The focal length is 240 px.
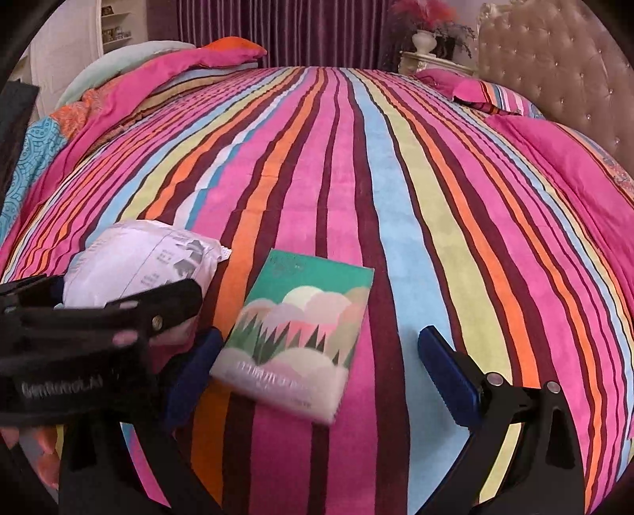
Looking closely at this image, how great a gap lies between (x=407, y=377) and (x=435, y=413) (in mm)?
24

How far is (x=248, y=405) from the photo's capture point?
91 mm

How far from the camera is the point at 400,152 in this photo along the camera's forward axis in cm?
24.1

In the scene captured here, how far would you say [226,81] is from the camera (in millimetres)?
646

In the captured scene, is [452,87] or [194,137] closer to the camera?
[194,137]

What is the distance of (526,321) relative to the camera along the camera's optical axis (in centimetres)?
11.4

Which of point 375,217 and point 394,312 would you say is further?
point 375,217

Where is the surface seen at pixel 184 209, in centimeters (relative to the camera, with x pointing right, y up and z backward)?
(-11.2, 4.1, -17.3)

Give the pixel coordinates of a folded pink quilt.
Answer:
(138, 79)

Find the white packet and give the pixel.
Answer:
(138,261)

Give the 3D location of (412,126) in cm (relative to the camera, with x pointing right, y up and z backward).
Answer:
(13.6, 20.0, -30.7)

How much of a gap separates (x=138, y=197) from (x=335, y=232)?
202 mm

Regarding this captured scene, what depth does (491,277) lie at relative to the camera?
0.137 metres

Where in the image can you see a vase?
[426,43]

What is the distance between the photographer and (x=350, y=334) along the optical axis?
92 mm

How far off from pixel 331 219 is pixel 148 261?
11.8cm

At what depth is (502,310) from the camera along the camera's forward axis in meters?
0.121

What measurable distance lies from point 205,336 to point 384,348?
8.3cm

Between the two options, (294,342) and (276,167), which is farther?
(276,167)

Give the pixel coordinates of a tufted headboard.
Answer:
(554,59)

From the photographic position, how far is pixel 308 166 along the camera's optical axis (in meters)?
0.212
